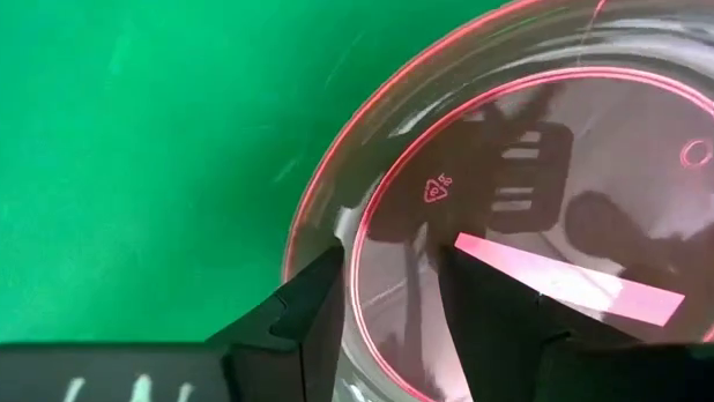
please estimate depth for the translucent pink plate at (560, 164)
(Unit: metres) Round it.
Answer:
0.10
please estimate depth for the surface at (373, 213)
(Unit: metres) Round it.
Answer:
0.10
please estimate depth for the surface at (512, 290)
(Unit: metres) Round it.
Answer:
0.08
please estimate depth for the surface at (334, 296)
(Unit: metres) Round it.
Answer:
0.08
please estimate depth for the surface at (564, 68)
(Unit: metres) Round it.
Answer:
0.09
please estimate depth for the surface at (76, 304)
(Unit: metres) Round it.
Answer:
0.11
